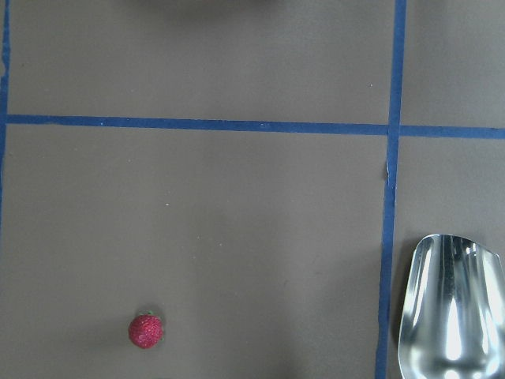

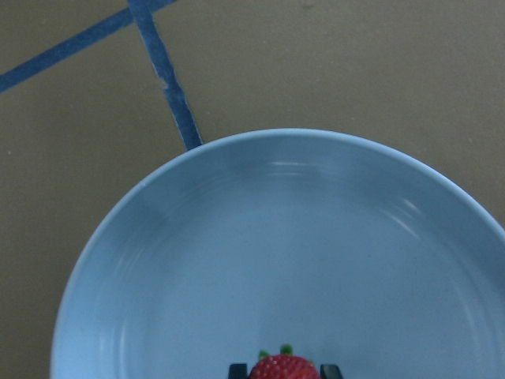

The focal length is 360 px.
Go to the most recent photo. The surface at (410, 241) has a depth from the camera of 157 millimetres.
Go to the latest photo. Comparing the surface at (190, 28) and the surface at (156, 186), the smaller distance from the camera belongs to the surface at (156, 186).
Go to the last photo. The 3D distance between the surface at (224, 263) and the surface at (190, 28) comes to 122 millimetres.
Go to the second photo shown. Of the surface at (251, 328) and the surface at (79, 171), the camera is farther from the surface at (79, 171).
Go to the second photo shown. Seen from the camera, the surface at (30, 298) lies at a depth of 192 millimetres.
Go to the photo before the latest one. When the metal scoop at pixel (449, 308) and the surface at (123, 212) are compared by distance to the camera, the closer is the metal scoop at pixel (449, 308).
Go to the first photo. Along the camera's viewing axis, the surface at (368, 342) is 345 millimetres out.
